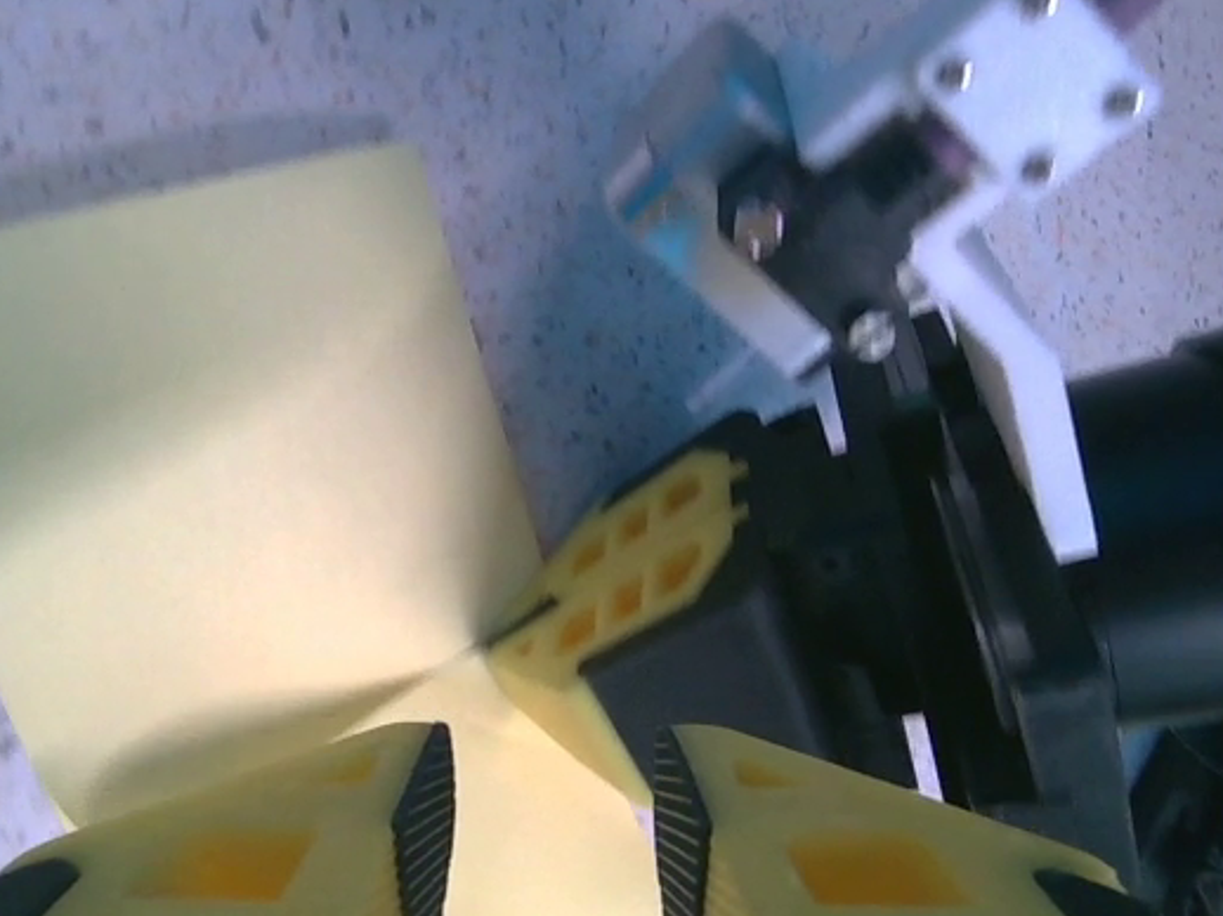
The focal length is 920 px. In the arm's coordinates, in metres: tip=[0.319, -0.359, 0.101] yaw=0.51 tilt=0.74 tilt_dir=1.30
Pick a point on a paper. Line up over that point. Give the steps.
Paper: at (187, 456)
Spot straight below the gripper: (296, 627)
Error right in the image ≈ -0.019 m
Error up in the image ≈ 0.031 m
Image right, in the arm's axes = (cos(yaw), sin(yaw)) = (cos(0.51), sin(0.51)) = (0.873, 0.488)
Image up, in the arm's axes = (-sin(yaw), cos(yaw)) = (-0.488, 0.873)
Move = error right * image right + error up * image up = -0.019 * (0.873, 0.488) + 0.031 * (-0.488, 0.873) = (-0.032, 0.018) m
Goal = tip + move = (0.319, -0.359) + (-0.032, 0.018) = (0.287, -0.341) m
Distance to move = sqrt((-0.032)^2 + 0.018^2) = 0.037 m
Lined up to begin with (within 0.02 m)? 0.037 >= 0.02, so no
